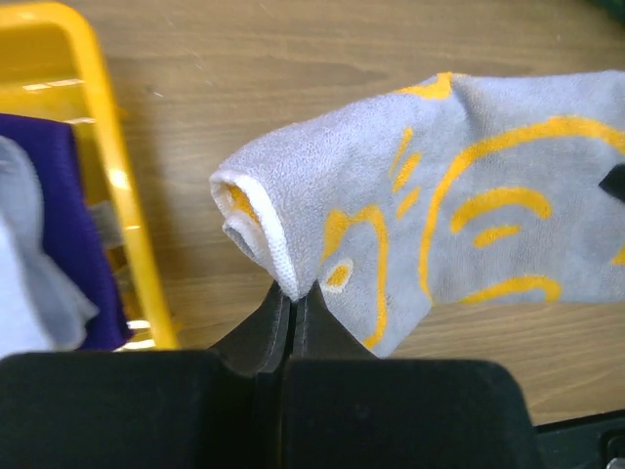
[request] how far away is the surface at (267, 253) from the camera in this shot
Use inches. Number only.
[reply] 4.6
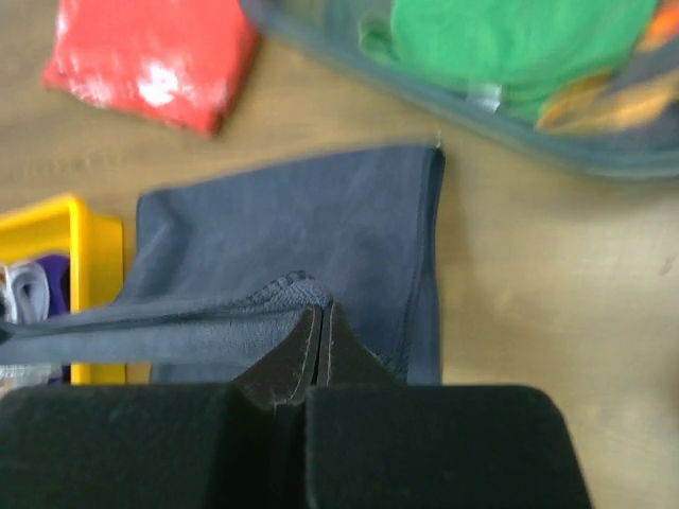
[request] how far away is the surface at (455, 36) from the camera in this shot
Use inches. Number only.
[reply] 11.2
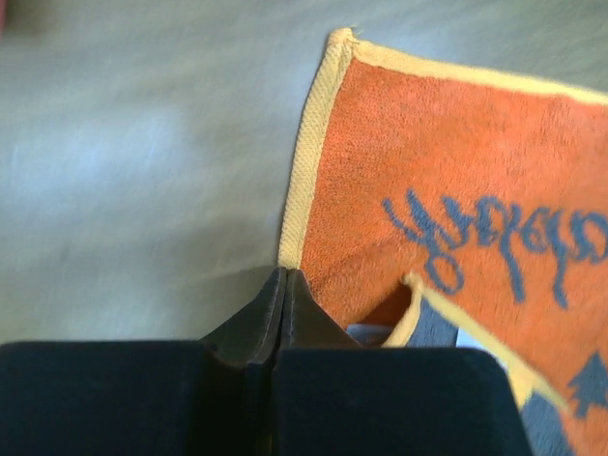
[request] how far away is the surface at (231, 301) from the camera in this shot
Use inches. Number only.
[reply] 5.9
